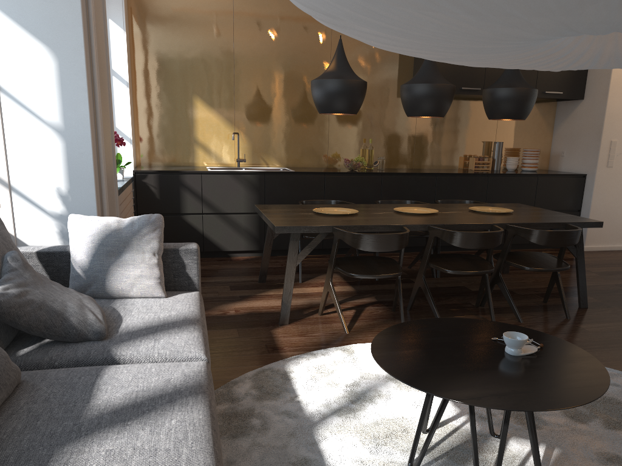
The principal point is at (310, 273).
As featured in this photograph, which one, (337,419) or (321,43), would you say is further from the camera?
(321,43)

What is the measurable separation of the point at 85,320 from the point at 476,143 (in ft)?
18.5

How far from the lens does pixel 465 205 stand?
4811 mm

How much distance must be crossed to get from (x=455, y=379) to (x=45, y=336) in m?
1.53

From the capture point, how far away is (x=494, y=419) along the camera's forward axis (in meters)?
2.48

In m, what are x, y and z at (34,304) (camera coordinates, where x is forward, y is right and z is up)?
(2.07, -1.07, -0.12)

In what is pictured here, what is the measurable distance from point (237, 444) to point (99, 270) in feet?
3.68

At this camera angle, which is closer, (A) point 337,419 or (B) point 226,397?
(A) point 337,419

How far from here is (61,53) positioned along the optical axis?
114 inches

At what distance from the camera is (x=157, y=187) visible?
206 inches

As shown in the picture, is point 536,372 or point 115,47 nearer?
point 536,372

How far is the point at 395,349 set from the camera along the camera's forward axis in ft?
6.76

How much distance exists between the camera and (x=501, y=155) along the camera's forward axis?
6551mm

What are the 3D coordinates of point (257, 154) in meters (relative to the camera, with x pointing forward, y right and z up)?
(6.06, -0.60, 1.34)

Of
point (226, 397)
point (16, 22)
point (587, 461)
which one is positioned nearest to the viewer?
point (587, 461)

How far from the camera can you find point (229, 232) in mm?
5503

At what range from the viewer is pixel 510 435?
7.67 feet

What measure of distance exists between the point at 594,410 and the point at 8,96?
11.2 ft

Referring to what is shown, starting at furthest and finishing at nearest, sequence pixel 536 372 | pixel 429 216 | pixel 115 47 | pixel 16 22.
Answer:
pixel 115 47 > pixel 429 216 > pixel 16 22 > pixel 536 372

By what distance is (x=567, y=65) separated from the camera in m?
1.34

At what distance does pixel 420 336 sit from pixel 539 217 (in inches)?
97.7

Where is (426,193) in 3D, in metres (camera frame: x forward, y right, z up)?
(5.88, 1.27, 0.88)

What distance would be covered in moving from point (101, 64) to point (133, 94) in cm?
221
